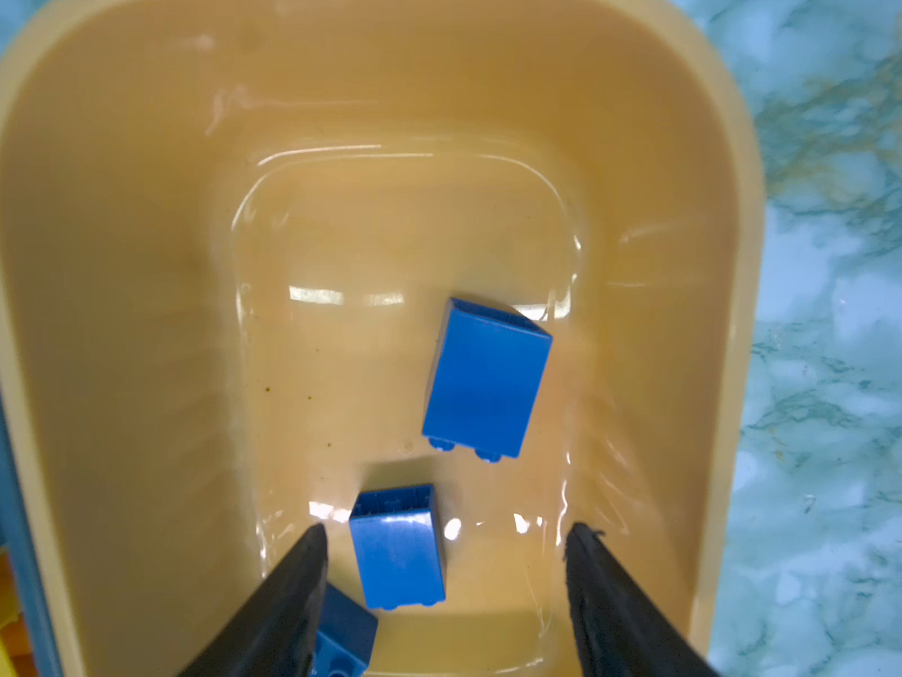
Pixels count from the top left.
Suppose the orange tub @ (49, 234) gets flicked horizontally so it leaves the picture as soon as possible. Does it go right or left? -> Left.
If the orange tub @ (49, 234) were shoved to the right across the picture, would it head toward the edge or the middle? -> The middle.
